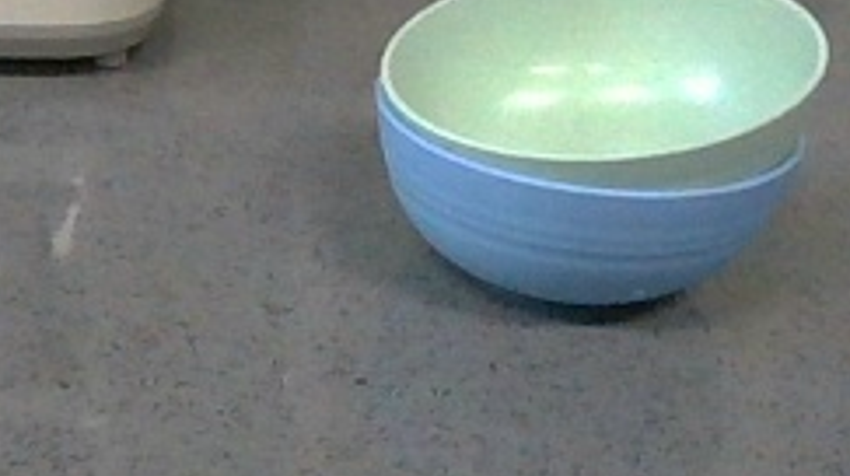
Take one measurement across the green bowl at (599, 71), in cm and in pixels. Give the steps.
Physical size ≈ 13.2 cm
Edges: (383, 75), (820, 75)
Apparent size = 820 − 383 = 437 px
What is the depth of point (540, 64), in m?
0.49
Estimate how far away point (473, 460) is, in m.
0.37
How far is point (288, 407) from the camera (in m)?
0.39
